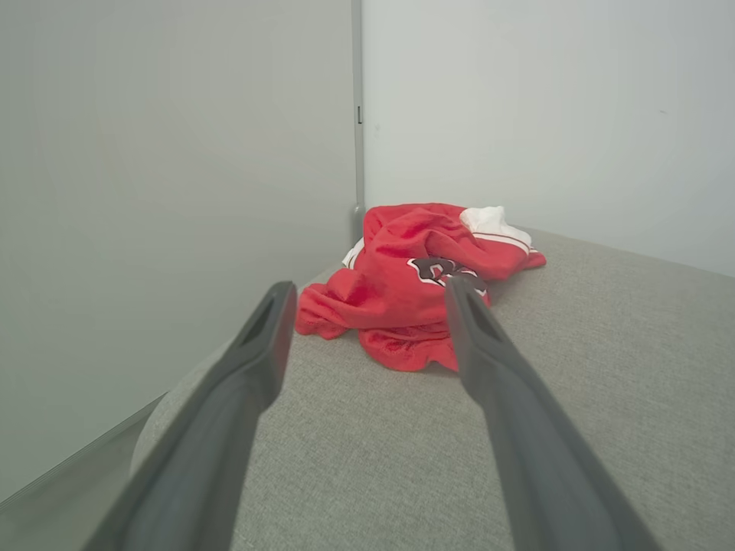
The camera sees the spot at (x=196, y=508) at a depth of 0.057 metres.
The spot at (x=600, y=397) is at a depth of 0.257 metres.
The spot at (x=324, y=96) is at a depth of 0.723 metres.
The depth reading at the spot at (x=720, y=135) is 0.489 metres.
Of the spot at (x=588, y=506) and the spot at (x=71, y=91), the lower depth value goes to the spot at (x=588, y=506).
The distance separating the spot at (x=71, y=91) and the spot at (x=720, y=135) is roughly 0.845 metres.
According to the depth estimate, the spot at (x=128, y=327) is 0.544 metres from the camera.
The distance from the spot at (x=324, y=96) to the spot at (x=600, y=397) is 0.687 metres.
